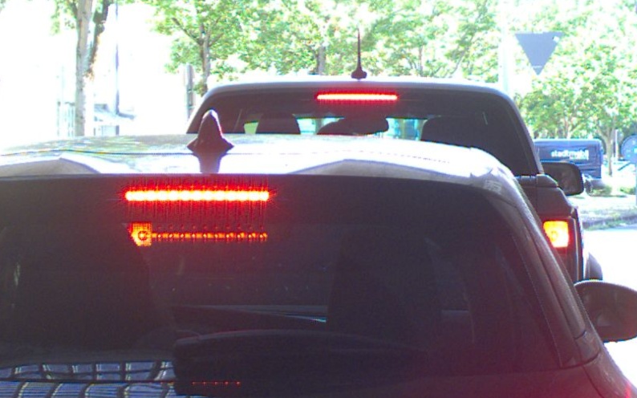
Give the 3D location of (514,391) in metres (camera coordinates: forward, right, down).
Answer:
(4.45, 0.32, 0.31)

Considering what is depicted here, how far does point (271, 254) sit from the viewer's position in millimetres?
4725

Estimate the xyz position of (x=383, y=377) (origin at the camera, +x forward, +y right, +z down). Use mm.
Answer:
(4523, 107, 291)

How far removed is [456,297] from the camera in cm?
468

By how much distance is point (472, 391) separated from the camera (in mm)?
4494

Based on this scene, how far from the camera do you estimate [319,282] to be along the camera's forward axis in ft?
15.8

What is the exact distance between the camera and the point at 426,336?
4.54 m

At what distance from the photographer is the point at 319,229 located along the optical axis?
4.76 meters

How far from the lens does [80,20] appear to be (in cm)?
6785

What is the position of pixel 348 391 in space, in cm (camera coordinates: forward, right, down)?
(444, 5, 31)

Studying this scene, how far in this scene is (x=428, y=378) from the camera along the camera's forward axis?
457 centimetres

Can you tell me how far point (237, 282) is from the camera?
482 cm
